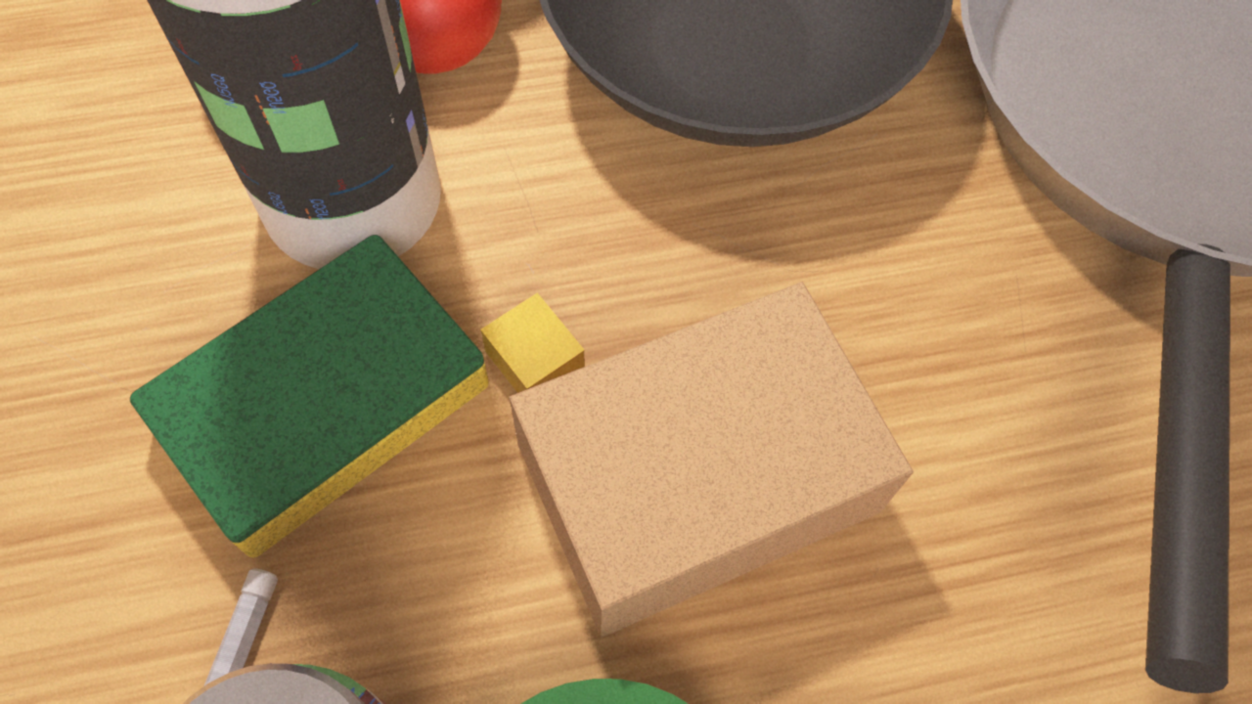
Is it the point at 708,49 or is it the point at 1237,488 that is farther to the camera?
the point at 708,49

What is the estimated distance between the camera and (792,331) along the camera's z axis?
0.383 meters

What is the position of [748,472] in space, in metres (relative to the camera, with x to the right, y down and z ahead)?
(0.041, 0.040, 0.361)

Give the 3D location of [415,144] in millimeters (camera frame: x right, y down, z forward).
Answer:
(-80, -78, 408)

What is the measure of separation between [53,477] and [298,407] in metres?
0.101

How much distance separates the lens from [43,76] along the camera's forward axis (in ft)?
1.582

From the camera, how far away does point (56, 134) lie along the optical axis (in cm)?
46.9

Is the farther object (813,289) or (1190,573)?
(813,289)

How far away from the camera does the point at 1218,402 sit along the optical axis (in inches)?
14.46

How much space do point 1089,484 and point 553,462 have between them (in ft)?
0.686

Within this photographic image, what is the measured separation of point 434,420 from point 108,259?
0.516 feet

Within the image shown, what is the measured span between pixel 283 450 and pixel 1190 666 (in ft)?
0.982

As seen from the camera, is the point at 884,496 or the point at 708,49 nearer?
the point at 884,496

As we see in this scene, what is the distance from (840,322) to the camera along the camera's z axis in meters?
0.441

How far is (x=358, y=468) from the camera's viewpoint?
39.5 cm

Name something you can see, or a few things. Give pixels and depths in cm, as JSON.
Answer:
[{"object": "sponge", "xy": [311, 394], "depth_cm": 39.2}, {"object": "block", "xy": [531, 345], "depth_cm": 41.0}]

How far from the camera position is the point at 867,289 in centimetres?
44.7

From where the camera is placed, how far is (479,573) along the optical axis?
0.393 m
